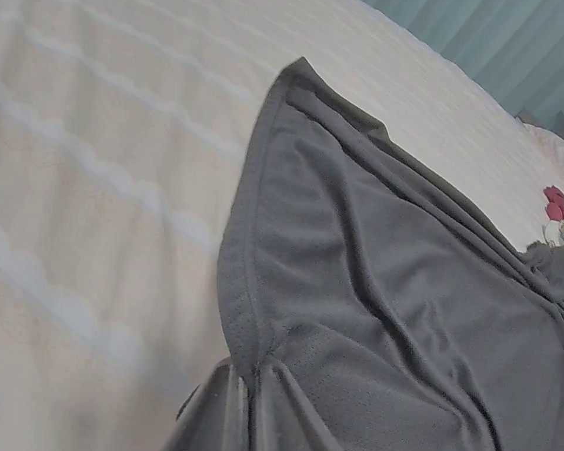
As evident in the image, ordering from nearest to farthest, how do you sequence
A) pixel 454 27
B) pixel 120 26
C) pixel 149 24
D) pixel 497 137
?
pixel 120 26
pixel 149 24
pixel 497 137
pixel 454 27

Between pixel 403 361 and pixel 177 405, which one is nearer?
pixel 177 405

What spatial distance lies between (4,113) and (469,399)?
0.371 meters

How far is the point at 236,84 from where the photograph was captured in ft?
0.872

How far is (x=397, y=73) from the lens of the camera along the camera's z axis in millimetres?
528

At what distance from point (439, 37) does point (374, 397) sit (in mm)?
1589

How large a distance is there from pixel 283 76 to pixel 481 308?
28.7cm

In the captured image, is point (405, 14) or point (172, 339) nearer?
point (172, 339)

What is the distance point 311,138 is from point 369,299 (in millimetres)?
143

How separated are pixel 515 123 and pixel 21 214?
1420 mm

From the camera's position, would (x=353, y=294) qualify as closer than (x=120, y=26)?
Yes

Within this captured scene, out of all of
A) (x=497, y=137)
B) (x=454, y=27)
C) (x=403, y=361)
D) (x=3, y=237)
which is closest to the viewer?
(x=3, y=237)

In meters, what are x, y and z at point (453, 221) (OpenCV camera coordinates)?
(0.168, -0.002, 0.282)

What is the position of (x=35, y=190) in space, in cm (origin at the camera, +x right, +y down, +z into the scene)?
(-13.3, -1.7, 13.3)

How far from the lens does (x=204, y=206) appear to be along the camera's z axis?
0.597 ft

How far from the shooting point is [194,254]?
0.533 feet

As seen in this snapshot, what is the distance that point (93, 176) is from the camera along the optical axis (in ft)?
0.507

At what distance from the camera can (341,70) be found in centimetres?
40.4

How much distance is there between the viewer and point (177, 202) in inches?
6.85

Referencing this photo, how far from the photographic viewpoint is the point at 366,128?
0.295 metres

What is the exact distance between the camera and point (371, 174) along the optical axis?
0.277 metres

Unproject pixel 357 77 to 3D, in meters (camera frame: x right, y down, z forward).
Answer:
(0.116, -0.216, 0.416)

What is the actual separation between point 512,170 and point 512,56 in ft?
3.584
